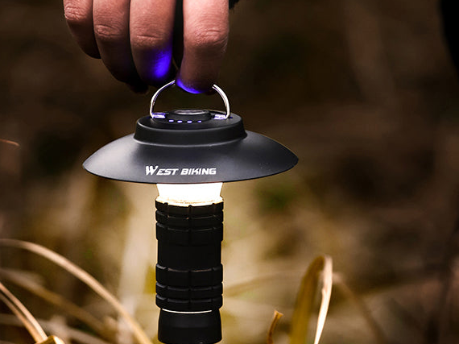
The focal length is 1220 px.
how far away is the camping lantern seen at 189,202 from the camera in this shot
[millimeters] Format: JSON
Answer: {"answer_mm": 602}
What's the depth to the lantern top cap seen at 189,149, in millimeters? Format: JSON
Answer: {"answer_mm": 567}
How far are the lantern top cap seen at 189,149 and the camping lantern seen at 189,202 from each other, in millimeters? Format: JSON
Answer: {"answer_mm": 43}
What is the distance between the cylindrical light tube seen at 189,270 and pixel 177,254, measured point to point, in millimeters? Format: JSON
Answer: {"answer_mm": 10}
For this image, determine the depth of the cylindrical light tube seen at 189,270. [millimeters] Format: JSON
Answer: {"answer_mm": 602}
How far does pixel 184,118 lie from the point of view of this shot, in millimeters? Format: JSON
Answer: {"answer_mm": 587}
does pixel 153,71 exceed 300 mm in distance from the camera
Format: JSON
Answer: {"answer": true}
Can you tell how far pixel 177,254 is from the camera, in millimeters? Format: JSON
Answer: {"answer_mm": 602}
